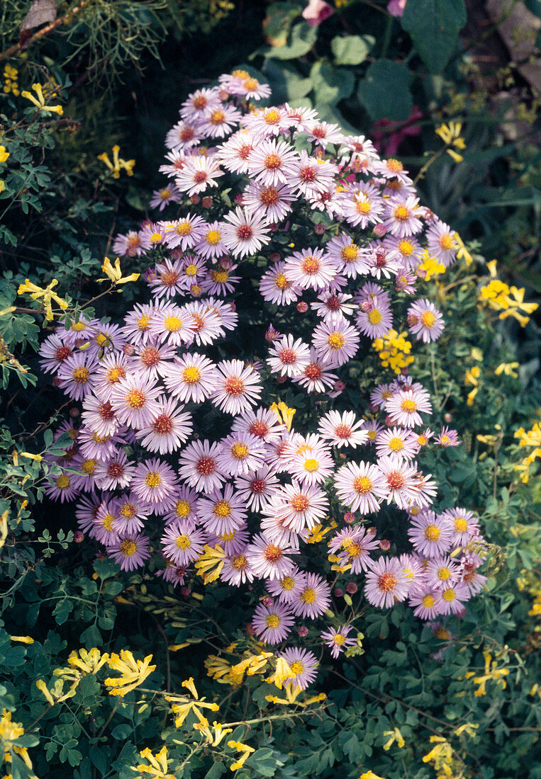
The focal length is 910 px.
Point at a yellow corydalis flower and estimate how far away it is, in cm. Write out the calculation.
Position in the image: (127, 672)
Edge pixels: (108, 686), (150, 654)
Span in pixels = sqrt((150 - 108)**2 + (686 - 654)**2) = 53 px
Actual span ~ 2.6 cm
Distance = focal length * actual span / span in pixels = 910 * 2.6 / 53 = 44.6 cm
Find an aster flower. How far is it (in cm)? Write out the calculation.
Position in the image: (235, 387)
Edge pixels: (234, 360), (236, 414)
Span in pixels = sqrt((236 - 234)**2 + (414 - 360)**2) = 54 px
Actual span ~ 2.9 cm
Distance = focal length * actual span / span in pixels = 910 * 2.9 / 54 = 48.9 cm
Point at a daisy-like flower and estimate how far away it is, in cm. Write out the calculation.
Position in the image: (298, 505)
Edge pixels: (263, 508), (328, 504)
Span in pixels = sqrt((328 - 263)**2 + (508 - 504)**2) = 65 px
Actual span ~ 3.4 cm
Distance = focal length * actual span / span in pixels = 910 * 3.4 / 65 = 47.6 cm
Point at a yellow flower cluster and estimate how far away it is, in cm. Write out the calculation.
Position in the image: (488, 675)
Edge pixels: (473, 693), (496, 667)
Span in pixels = sqrt((496 - 473)**2 + (693 - 667)**2) = 35 px
Actual span ~ 2.1 cm
Distance = focal length * actual span / span in pixels = 910 * 2.1 / 35 = 54.6 cm
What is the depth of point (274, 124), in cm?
51.4
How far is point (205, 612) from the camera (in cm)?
51.6
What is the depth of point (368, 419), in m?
0.540
